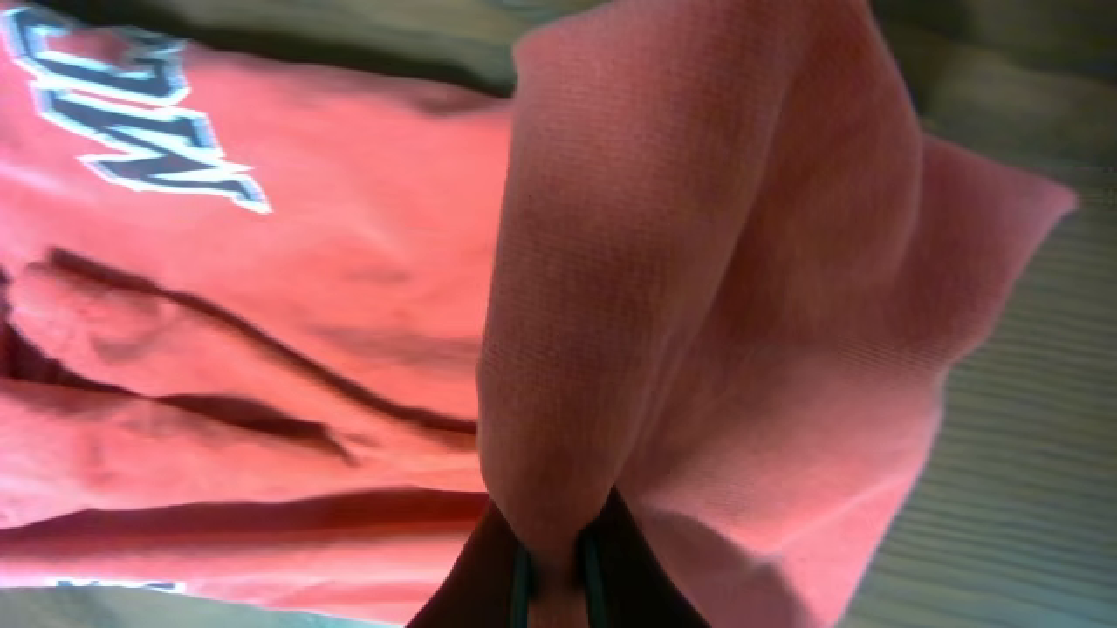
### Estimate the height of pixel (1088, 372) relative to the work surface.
0.0 cm

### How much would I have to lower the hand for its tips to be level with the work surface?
9.3 cm

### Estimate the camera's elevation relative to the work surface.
17.7 cm

